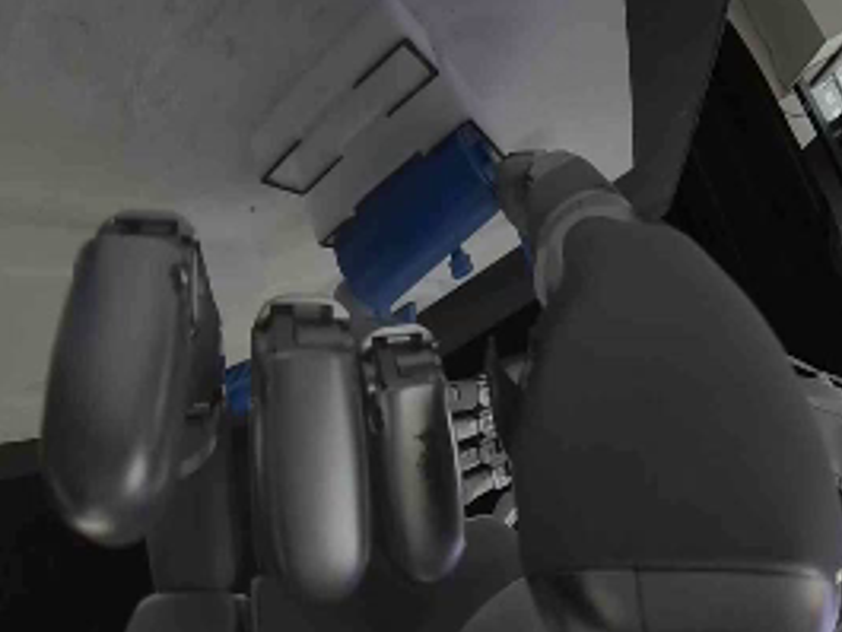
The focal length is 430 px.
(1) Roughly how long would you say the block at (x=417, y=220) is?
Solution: around 5.9 cm
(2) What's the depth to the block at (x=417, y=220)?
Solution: around 13.3 cm
